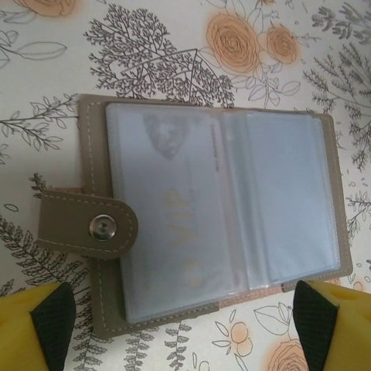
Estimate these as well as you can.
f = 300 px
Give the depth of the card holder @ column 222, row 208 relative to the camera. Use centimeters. By my estimate, the card holder @ column 222, row 208 is 15.0 centimeters from the camera.
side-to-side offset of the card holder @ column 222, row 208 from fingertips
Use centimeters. To be in line with the card holder @ column 222, row 208, the fingertips should slide 2.0 centimeters to the right.
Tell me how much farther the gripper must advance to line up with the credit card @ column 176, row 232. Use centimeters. Looking down the gripper's axis, the fingertips are behind the credit card @ column 176, row 232 by 4.5 centimeters.
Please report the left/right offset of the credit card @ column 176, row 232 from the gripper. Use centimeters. The lateral move that lines the hand up with the credit card @ column 176, row 232 is 0.3 centimeters to the left.
